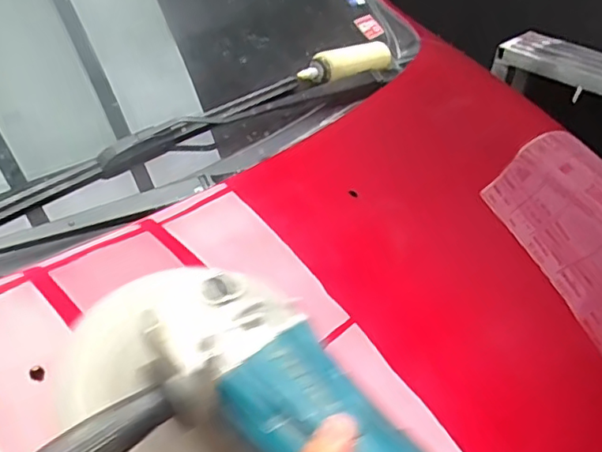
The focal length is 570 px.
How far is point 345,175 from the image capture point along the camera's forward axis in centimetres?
183.3

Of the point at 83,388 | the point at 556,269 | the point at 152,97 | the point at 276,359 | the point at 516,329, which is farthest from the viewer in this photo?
the point at 152,97

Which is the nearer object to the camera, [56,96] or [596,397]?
[596,397]

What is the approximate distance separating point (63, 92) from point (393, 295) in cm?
123.5

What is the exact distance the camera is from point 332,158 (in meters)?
1.811

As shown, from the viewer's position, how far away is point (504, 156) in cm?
131.7

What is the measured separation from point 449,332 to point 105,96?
1356mm

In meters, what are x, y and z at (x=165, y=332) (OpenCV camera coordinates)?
(-0.096, 0.075, 0.404)

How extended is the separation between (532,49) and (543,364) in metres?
1.181

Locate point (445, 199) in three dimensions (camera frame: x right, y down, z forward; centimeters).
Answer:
(40.6, -7.4, 160.1)

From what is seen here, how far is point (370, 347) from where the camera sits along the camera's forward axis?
6.495ft

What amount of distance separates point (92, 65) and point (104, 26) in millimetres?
168

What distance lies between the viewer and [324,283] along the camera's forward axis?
2104 millimetres

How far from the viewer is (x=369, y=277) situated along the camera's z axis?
6.328 feet

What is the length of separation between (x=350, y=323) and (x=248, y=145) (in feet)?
4.138

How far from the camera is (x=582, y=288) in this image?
146.1 cm

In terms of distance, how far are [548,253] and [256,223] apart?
3.949ft

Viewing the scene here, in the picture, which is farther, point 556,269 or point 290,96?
point 556,269

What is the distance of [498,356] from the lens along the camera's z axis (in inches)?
68.46

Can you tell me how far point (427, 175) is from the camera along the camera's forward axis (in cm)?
157.7

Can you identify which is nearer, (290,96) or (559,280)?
(290,96)

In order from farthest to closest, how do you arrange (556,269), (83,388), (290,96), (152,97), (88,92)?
(152,97) → (88,92) → (556,269) → (290,96) → (83,388)

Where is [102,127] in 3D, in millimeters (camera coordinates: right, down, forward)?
(-642, -318, 1849)
